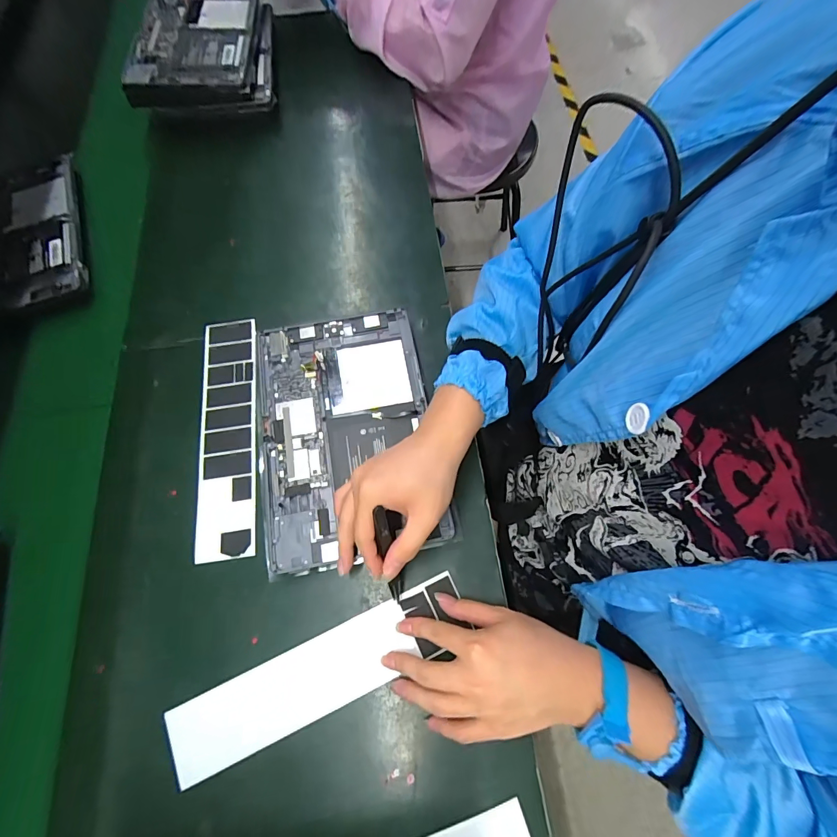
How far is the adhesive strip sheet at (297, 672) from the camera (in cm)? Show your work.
Edges: (169, 742), (457, 595)
Actual size: about 28.3 cm
Size in pixels = sqrt((457 - 169)^2 + (742 - 595)^2) = 323 px
Focal length: about 410 px
Distance = focal length * actual size / size in pixels = 410 * 28.3 / 323 = 35.9 cm
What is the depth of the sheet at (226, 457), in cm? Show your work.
Edges: (226, 322), (224, 561)
Actual size: about 25.6 cm
Size in pixels = sqrt((226 - 224)^2 + (561 - 322)^2) = 239 px
Distance = focal length * actual size / size in pixels = 410 * 25.6 / 239 = 43.9 cm
